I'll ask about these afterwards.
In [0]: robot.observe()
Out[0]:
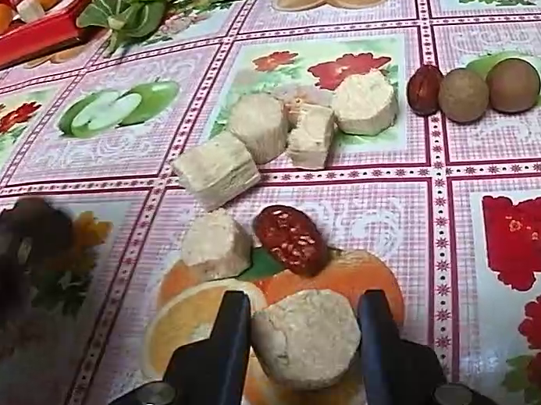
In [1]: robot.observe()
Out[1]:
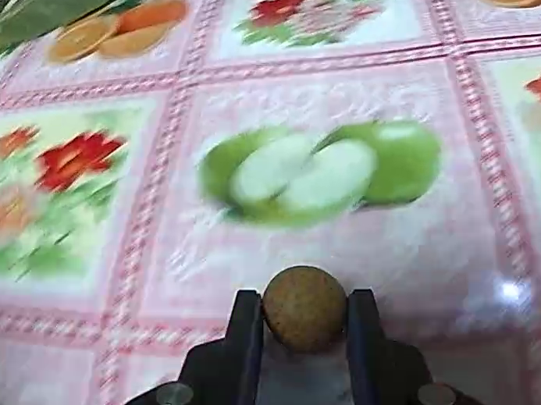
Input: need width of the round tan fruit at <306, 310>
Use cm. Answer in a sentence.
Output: It's about 2.0 cm across.
